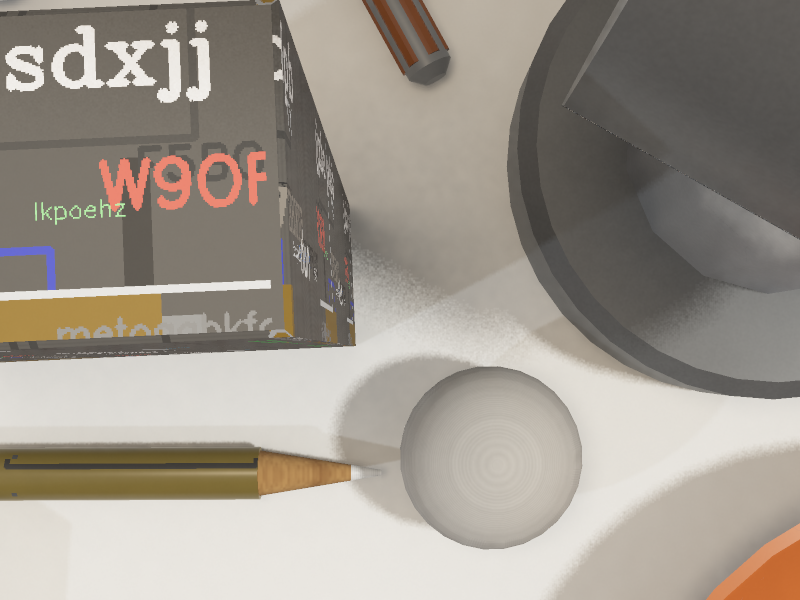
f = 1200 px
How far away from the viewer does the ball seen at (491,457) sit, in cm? 26.2 centimeters
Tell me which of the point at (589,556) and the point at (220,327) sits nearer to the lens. the point at (220,327)
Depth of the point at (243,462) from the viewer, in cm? 29.2 centimeters
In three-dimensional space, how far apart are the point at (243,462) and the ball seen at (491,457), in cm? 6.6 centimeters
